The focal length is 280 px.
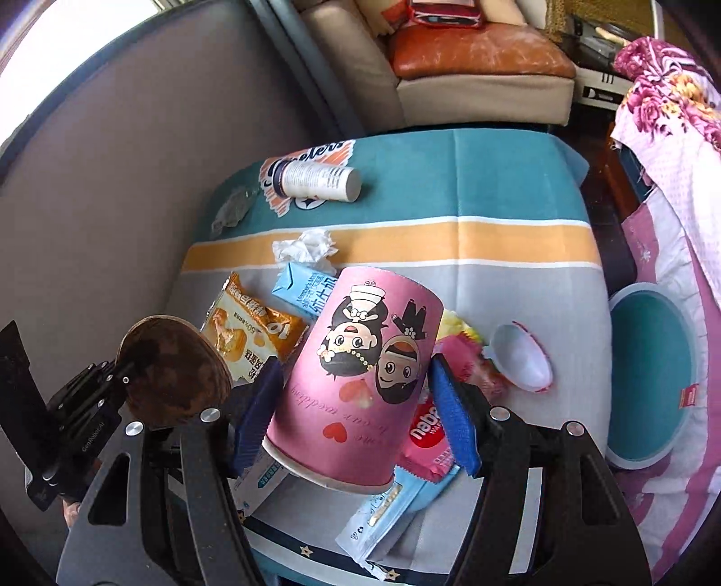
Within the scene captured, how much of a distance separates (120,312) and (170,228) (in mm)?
190

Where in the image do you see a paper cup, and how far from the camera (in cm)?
(360, 374), 9.4 cm

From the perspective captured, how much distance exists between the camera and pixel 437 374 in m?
0.104

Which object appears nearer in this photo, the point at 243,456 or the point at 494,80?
the point at 243,456

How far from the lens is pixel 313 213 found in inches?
13.80

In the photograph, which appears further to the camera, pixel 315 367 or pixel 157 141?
pixel 157 141

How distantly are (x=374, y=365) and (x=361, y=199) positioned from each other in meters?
0.275

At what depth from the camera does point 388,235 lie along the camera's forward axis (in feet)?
0.976

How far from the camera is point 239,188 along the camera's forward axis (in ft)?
1.421

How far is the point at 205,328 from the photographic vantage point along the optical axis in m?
0.301

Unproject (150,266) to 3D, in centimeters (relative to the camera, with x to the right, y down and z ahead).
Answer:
(-37.4, -4.4, 40.1)

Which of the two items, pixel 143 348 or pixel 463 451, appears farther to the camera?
pixel 143 348

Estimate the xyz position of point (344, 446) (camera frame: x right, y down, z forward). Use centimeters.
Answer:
(-0.4, 5.3, 8.3)

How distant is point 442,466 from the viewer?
17.1 centimetres

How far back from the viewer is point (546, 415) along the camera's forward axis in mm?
177

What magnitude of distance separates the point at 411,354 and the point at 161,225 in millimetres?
525

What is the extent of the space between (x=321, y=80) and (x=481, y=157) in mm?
654

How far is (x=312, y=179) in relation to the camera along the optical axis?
1.038 feet
